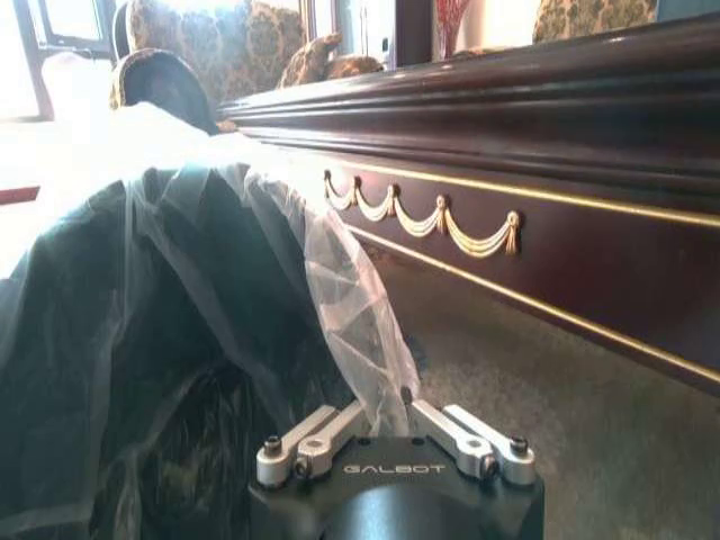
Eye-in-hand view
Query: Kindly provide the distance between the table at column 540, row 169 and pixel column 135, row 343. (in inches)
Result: About 14.8 inches apart.
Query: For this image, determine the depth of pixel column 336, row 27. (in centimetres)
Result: It's roughly 375.4 centimetres from the lens.
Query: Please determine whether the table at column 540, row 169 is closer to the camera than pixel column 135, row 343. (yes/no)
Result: no
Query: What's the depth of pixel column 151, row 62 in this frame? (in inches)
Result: 54.4 inches, roughly.
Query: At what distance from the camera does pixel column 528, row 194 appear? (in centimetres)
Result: I'd estimate 40.2 centimetres.
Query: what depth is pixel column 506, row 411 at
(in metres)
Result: About 0.774 metres.
